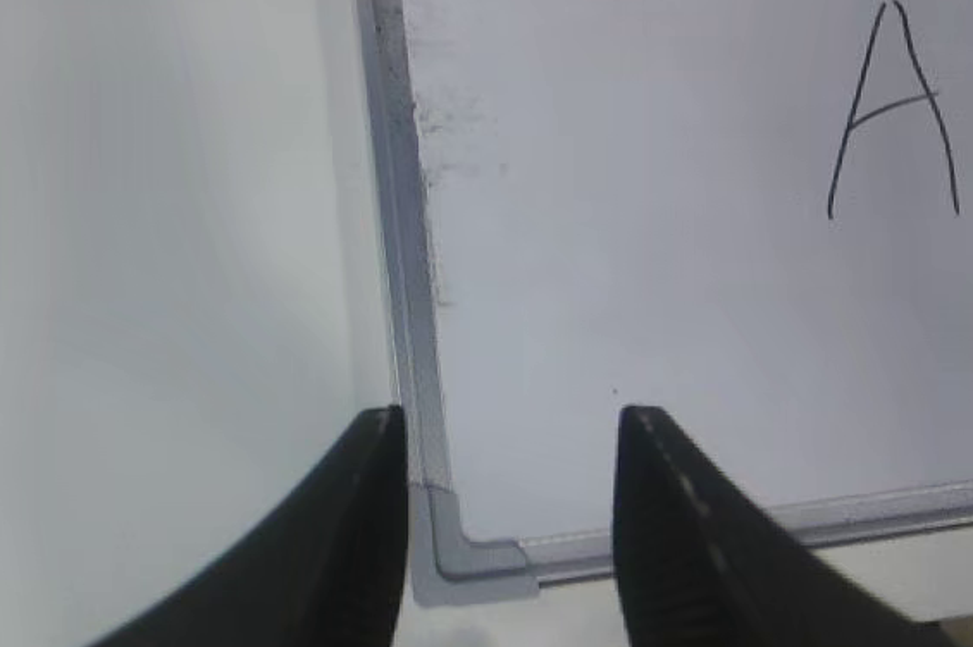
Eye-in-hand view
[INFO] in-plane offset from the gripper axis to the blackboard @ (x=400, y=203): Left by 4 cm, down by 3 cm
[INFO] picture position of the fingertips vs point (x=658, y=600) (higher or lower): Higher
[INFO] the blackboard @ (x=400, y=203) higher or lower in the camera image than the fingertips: Higher
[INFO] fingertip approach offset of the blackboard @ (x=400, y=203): 21 cm
